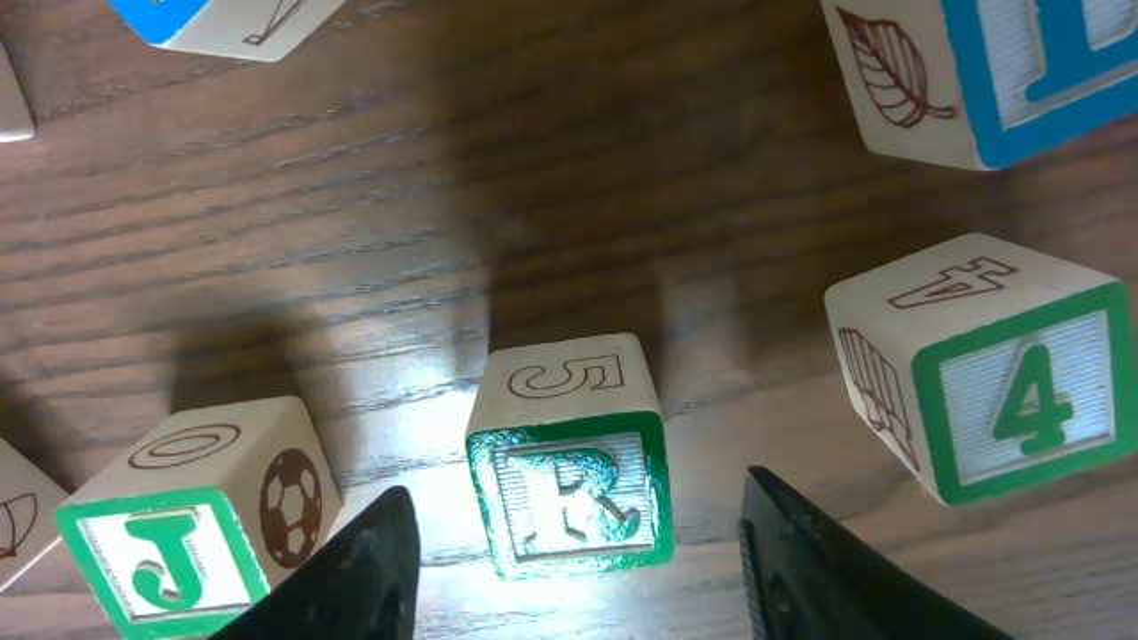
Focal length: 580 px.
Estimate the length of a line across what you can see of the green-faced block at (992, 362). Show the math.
True span ≈ 4.3 cm
Endpoints: (960, 237), (1025, 486)
Apparent span = √((1025 − 960)² + (486 − 237)²) = 257 px
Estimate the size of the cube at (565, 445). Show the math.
True span ≈ 4.0 cm
Endpoints: (551, 344), (584, 571)
Apparent span = √((584 − 551)² + (571 − 344)²) = 229 px
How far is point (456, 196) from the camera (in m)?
0.104
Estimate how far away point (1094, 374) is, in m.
0.082
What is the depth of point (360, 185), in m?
0.104
